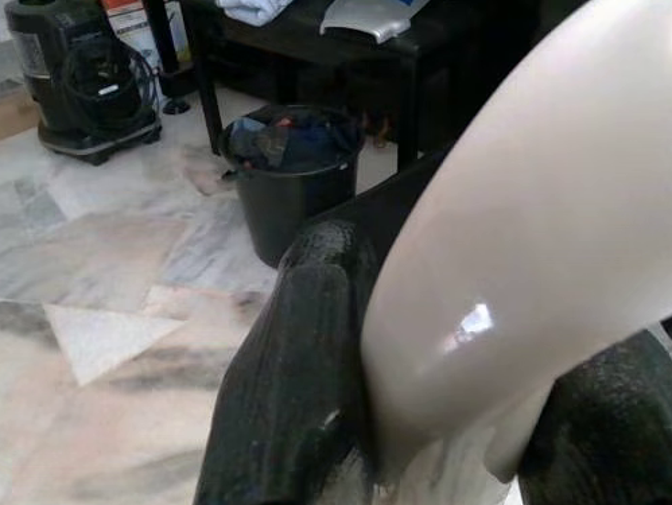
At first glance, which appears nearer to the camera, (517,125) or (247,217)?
(517,125)

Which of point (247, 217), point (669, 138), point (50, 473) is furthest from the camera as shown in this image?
point (247, 217)

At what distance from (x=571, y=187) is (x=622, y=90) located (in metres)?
0.01

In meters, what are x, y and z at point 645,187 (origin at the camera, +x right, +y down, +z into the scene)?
(0.039, -0.008, 0.067)

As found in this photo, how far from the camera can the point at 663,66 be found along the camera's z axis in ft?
0.22

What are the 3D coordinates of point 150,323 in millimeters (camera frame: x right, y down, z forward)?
(-361, 139, 1072)

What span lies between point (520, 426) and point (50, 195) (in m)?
1.54

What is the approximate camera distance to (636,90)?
68mm

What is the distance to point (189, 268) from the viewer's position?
3.895ft

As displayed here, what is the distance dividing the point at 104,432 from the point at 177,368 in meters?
0.15

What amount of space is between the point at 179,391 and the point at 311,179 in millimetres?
436

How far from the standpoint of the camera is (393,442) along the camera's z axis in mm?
73

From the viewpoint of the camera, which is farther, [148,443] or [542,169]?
[148,443]

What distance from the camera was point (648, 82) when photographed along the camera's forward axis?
67 millimetres

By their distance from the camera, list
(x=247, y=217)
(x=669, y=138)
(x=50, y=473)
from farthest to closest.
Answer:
(x=247, y=217) → (x=50, y=473) → (x=669, y=138)

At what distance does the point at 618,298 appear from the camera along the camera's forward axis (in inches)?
2.89

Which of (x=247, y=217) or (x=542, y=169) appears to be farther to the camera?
(x=247, y=217)

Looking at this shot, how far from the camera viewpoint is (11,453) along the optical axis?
0.88m

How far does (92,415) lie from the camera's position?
926 mm

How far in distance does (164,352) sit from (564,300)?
1.02 m

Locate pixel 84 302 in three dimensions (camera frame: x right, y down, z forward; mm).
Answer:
(-511, 101, 1122)

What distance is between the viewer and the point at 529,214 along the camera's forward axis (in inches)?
3.08

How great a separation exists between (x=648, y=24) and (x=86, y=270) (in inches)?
49.94
